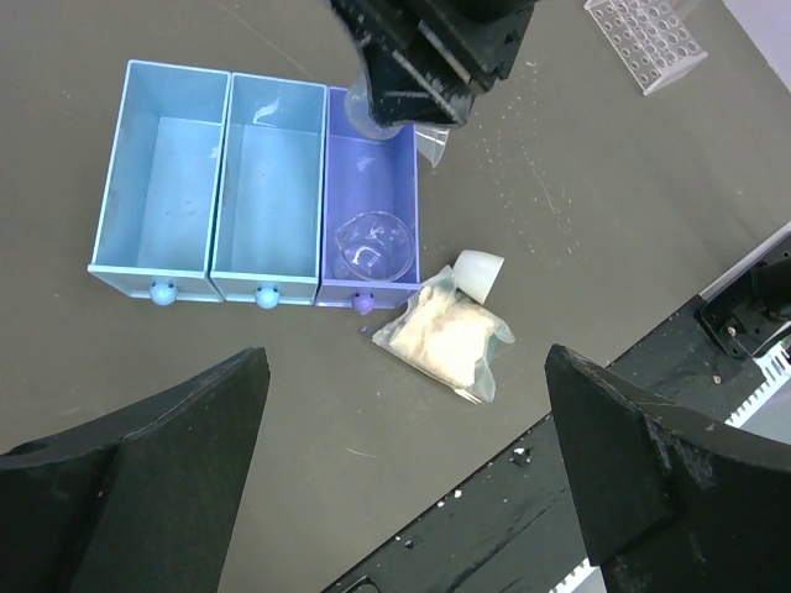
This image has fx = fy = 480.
you're the gripper. is the blue tray located at <152, 250> less than 15 cm from your fingertips? Return JSON. -> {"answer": false}
you're the gripper. is the small white cup located at <476, 268> less than 10 cm from your fingertips? Return JSON. -> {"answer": false}
